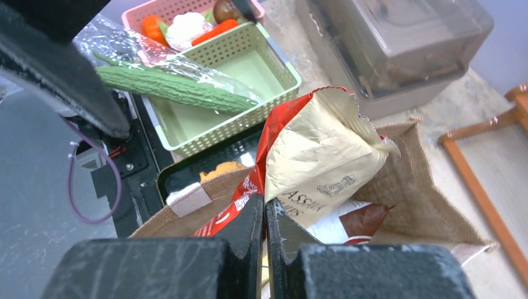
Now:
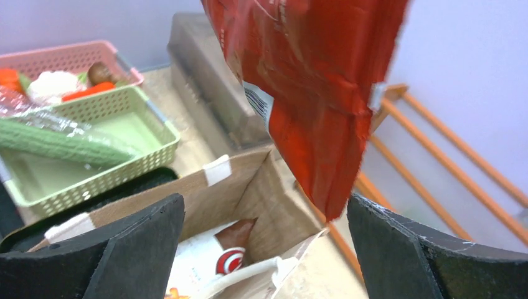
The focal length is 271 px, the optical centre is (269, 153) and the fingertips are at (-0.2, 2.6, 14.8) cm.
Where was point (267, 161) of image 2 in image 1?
[410, 134]
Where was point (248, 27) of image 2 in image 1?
out of view
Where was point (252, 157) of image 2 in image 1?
[391, 129]
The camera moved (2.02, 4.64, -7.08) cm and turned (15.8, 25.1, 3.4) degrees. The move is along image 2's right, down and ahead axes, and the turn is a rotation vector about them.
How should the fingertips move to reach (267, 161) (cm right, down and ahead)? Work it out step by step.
In image 1: (410, 134)
Lens distortion: small
Corrected for the turn = (410, 134) rotated by (-15.8, -25.1, -3.4) degrees = (282, 204)
Shift in y = 204 - 161 = 43 px
Pixels from centre = 204 - 153 = 51 px
Depth = (focal length * move down - pixels from centre * move ahead) / shift = (271 * 4.64 - 51 * (-7.08)) / 43 = (1257.44 - (-361.08)) / 43 = 1618.52 / 43 = 37.6 cm
Right of the camera = (x - centre x) * depth / focal length = (267 - 269) * 37.6 / 271 = -0.3 cm
Down from the camera = (y - centre y) * depth / focal length = (161 - 153) * 37.6 / 271 = 1.1 cm
From the fingertips = (right, down, depth) - fingertips = (-0.3, 1.1, 37.6) - (-0.2, 2.6, 14.8) = (-0.1, -1.5, 22.8) cm
If I closed now, would that point be between the fingertips? no
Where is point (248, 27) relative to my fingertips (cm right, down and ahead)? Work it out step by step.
In image 1: out of view, so can't triangulate
Estimated depth ≈ 14.6 cm
Right of the camera = (x - centre x) * depth / focal length = (248 - 269) * 14.6 / 271 = -1.1 cm
Down from the camera = (y - centre y) * depth / focal length = (27 - 153) * 14.6 / 271 = -6.8 cm
From the fingertips = (right, down, depth) - fingertips = (-1.1, -6.8, 14.6) - (-0.2, 2.6, 14.8) = (-0.9, -9.4, -0.2) cm
If I closed now, would that point be between the fingertips? no
